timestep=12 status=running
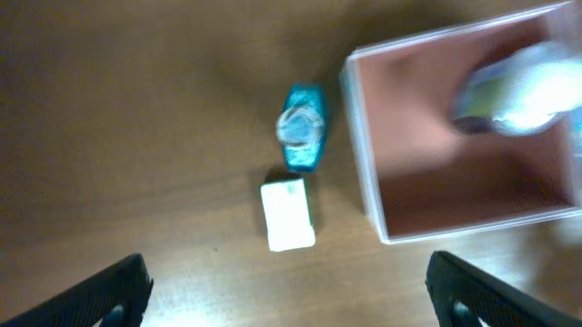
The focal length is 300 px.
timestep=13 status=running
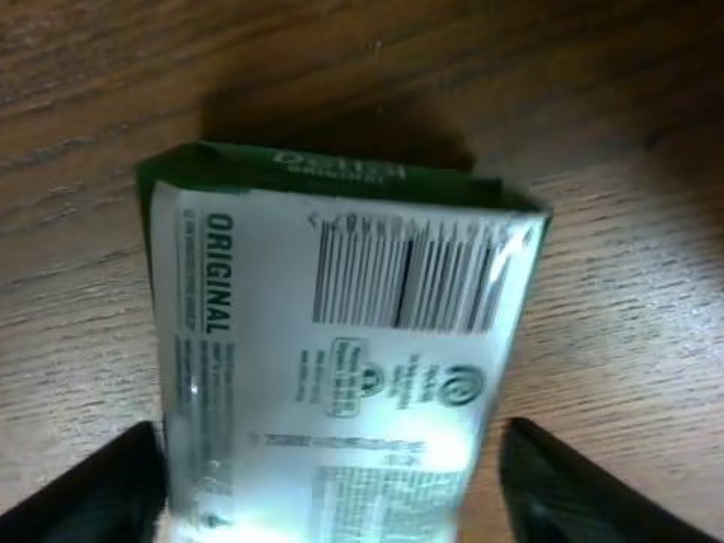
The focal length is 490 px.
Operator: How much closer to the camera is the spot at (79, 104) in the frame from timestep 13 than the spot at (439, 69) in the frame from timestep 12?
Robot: 27.8 cm.
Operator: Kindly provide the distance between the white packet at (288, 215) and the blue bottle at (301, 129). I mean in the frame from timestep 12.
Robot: 18.2 cm.
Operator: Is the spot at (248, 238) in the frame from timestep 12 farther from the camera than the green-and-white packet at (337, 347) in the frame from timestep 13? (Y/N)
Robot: Y.
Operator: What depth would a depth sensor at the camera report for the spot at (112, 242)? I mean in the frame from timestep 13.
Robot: 9.3 cm.
